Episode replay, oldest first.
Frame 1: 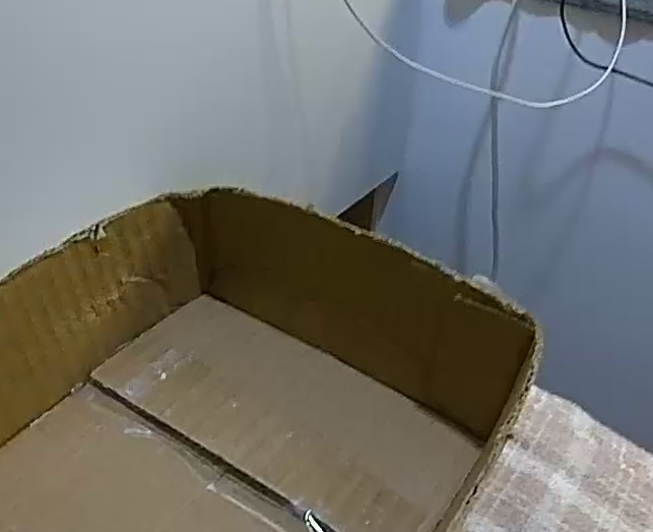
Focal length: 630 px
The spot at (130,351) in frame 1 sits 262 millimeters from the camera.
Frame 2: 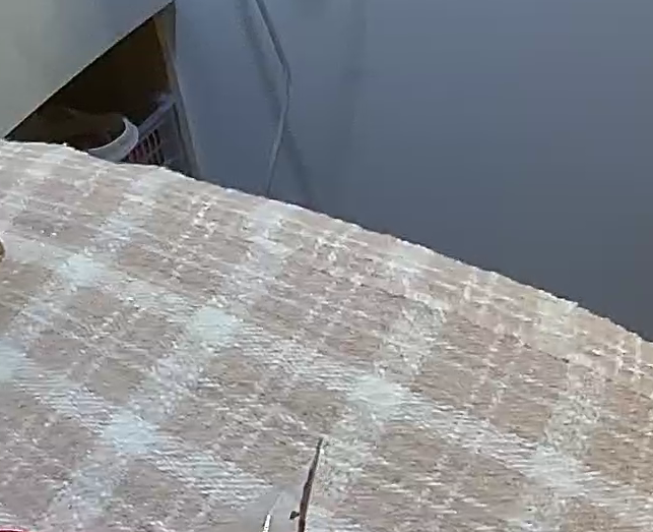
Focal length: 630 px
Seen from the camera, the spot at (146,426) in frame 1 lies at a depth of 232 millimeters.
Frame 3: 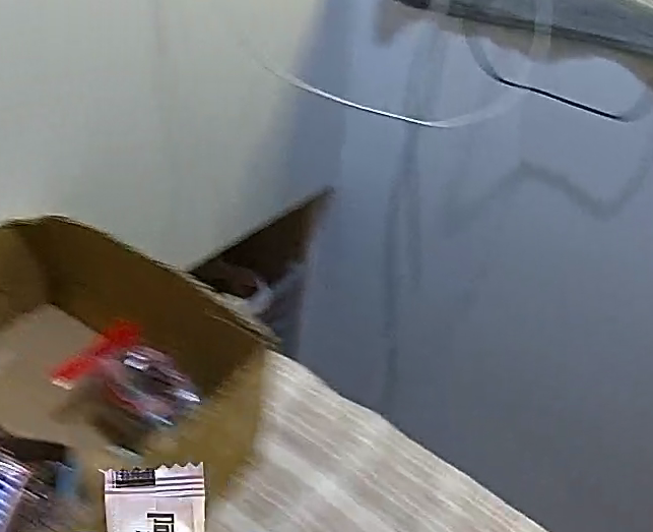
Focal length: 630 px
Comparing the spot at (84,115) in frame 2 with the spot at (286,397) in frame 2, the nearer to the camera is the spot at (286,397) in frame 2.
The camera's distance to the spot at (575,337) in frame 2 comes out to 170 millimeters.
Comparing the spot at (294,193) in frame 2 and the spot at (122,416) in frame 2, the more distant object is the spot at (294,193) in frame 2.
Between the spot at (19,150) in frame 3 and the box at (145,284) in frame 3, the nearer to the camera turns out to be the box at (145,284) in frame 3.
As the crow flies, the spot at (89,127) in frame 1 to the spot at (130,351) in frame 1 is 143 millimeters.
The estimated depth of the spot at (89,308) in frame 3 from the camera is 318 millimeters.
